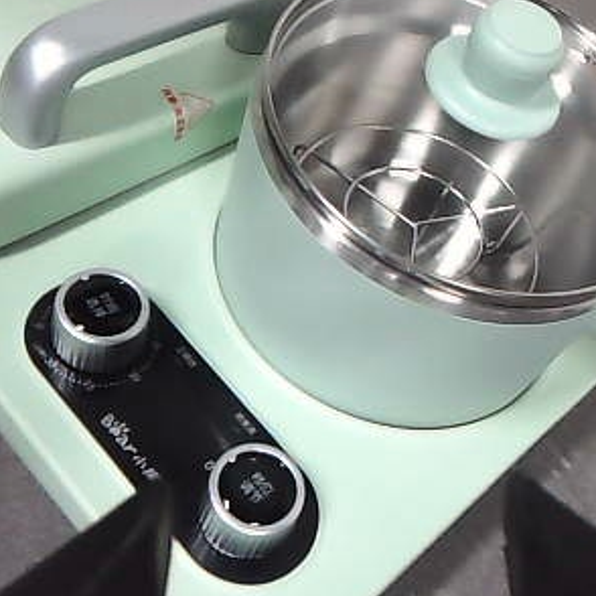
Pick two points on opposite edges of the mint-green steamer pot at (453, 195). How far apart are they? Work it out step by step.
Actual size ≈ 14.6 cm
Opposite edges: (508, 402), (546, 4)
Size in pixels = √((546 - 508)² + (402 - 4)²) = 400 px
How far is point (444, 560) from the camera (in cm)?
38.5
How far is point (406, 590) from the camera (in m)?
0.373
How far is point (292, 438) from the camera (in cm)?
33.6
